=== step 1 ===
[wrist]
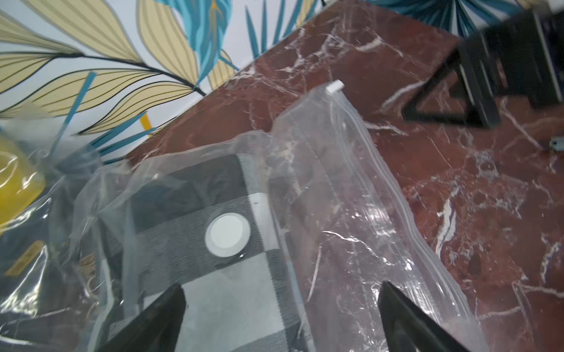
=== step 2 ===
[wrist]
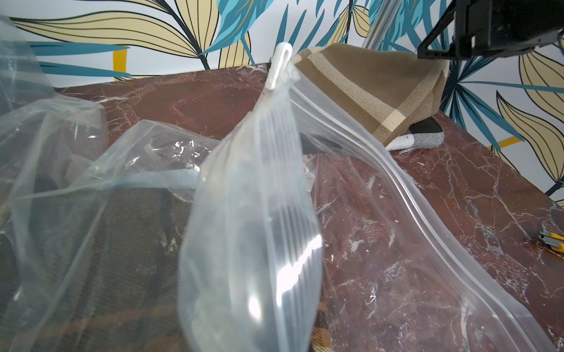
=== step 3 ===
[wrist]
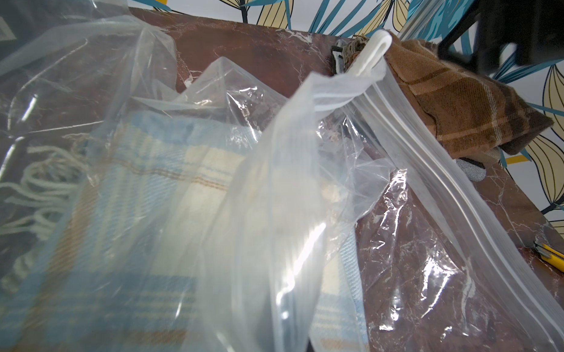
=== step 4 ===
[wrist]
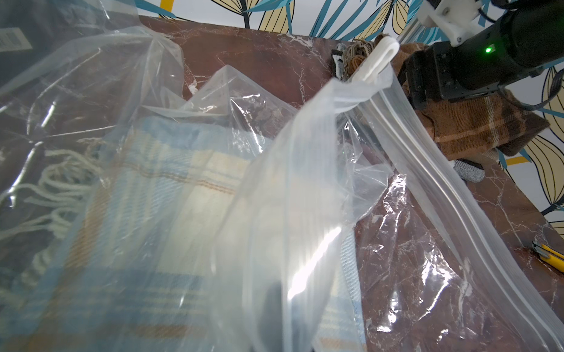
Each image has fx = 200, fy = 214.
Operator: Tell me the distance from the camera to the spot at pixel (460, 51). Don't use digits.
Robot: Twenty-five centimetres.
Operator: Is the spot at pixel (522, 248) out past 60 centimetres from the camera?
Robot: Nope.
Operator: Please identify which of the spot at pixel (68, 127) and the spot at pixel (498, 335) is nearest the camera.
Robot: The spot at pixel (68, 127).
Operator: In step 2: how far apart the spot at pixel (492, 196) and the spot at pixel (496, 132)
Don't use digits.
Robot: Twenty-two centimetres.
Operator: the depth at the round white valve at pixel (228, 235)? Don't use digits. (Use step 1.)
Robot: Twenty-five centimetres.
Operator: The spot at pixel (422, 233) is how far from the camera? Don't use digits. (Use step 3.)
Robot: Thirty centimetres.
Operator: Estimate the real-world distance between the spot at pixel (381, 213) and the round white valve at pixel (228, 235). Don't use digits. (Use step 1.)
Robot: Twenty-three centimetres.
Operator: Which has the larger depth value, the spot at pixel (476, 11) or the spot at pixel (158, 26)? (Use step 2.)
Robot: The spot at pixel (158, 26).
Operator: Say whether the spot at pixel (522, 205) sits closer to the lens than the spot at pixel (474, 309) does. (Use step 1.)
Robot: Nope.
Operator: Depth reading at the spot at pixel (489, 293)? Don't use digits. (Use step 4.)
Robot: Twenty-nine centimetres.
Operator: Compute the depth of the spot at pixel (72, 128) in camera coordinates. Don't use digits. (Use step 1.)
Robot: Forty centimetres.
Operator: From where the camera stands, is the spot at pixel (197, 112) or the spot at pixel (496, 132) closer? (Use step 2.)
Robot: The spot at pixel (197, 112).
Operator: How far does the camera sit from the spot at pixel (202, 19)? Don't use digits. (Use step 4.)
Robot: Thirty-eight centimetres.
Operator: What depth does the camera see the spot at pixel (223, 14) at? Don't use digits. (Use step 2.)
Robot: Thirty-eight centimetres.
